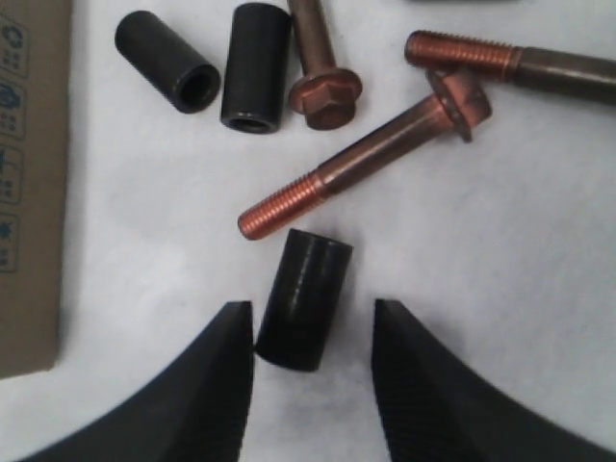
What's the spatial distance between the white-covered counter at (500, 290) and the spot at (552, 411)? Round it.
about 3 centimeters
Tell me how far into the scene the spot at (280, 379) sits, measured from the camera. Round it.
about 14 centimeters
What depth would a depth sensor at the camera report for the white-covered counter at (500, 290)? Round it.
about 13 centimeters
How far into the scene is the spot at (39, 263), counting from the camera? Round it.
about 16 centimeters
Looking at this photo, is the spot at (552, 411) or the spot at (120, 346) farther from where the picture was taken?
the spot at (120, 346)
